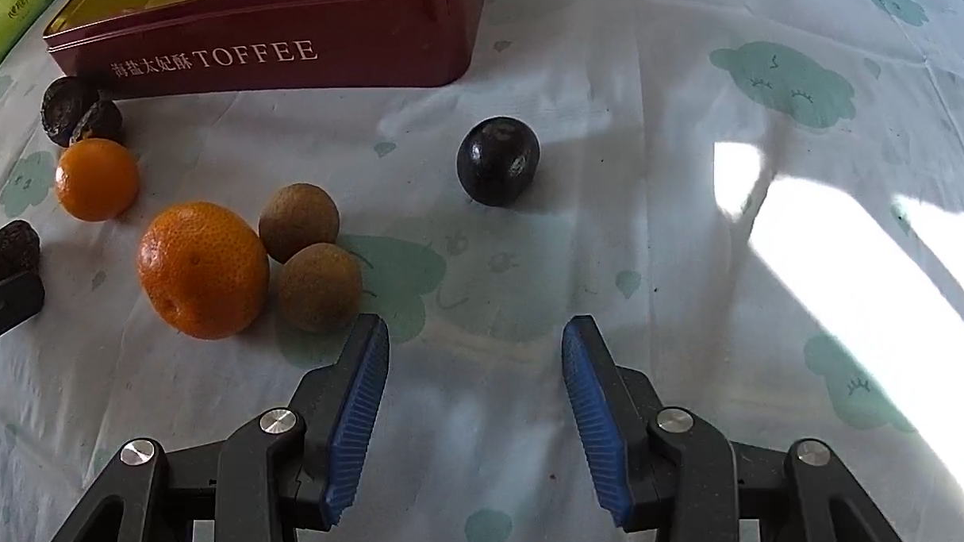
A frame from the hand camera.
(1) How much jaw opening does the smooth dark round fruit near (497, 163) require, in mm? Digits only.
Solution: 23
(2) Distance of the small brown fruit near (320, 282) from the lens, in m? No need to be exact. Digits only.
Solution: 0.12
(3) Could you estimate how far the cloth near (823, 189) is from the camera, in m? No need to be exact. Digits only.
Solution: 0.14
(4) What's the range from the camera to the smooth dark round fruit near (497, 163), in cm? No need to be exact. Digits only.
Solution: 14
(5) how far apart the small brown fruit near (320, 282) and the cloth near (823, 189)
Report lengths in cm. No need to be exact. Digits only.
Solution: 17
